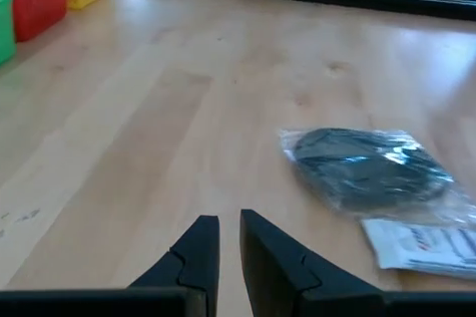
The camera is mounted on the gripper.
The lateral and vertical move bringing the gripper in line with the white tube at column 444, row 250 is 11.5 centimeters to the right and 4.0 centimeters down.
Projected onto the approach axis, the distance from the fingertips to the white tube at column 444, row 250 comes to 4.1 centimeters.
